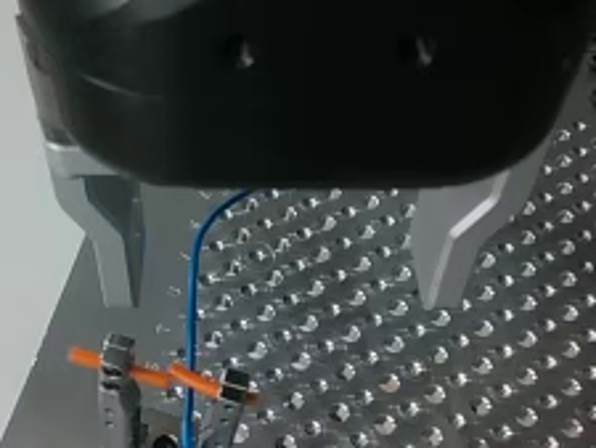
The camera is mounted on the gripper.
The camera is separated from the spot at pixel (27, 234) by 14.8 inches.
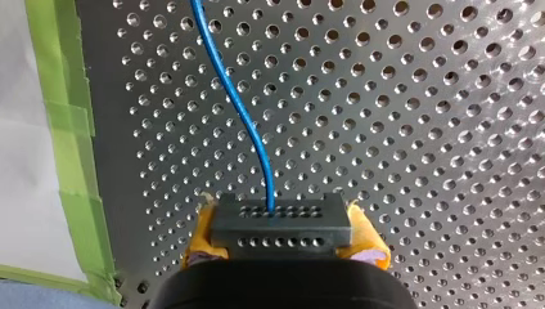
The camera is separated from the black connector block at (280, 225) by 4.7 inches.
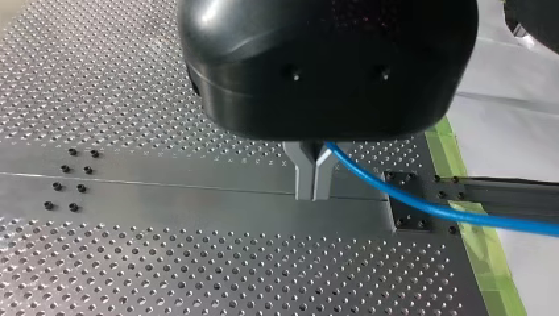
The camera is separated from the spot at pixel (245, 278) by 18.8 inches.
